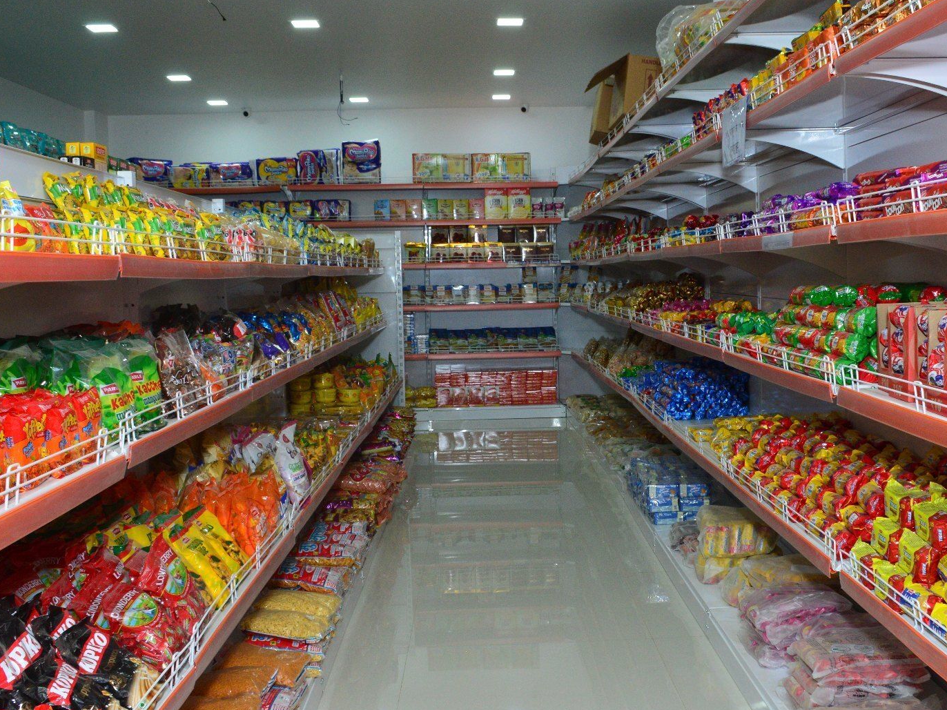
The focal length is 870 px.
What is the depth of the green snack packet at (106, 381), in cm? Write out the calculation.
Endpoints: (92, 347), (117, 429)
True size ≈ 21.3 cm
Size in pixels = √((117 − 92)² + (429 − 347)²) = 86 px
Depth = focal length × true size / size in pixels = 870 × 21.3 / 86 = 215.5 cm
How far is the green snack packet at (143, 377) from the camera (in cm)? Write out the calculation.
Endpoints: (132, 336), (155, 429)
True size ≈ 25.9 cm
Size in pixels = √((155 − 132)² + (429 − 336)²) = 96 px
Depth = focal length × true size / size in pixels = 870 × 25.9 / 96 = 234.7 cm
